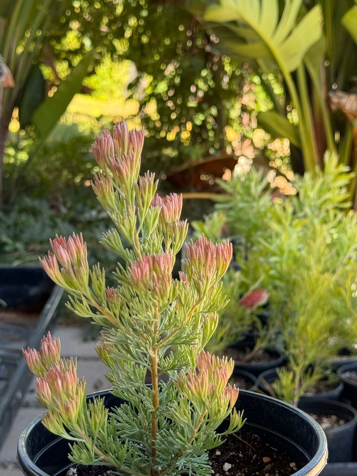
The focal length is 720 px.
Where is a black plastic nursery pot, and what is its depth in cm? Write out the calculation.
Pixel: (273, 377)
Endpoints: (257, 379), (339, 395)
Apparent span = sqrt((339 - 257)^2 + (395 - 379)^2) = 84 px
True span ≈ 15.6 cm
Depth = focal length * true span / apparent span = 720 * 15.6 / 84 = 133.7 cm
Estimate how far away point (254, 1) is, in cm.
177.1
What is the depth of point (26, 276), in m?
1.743
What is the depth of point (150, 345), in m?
0.815
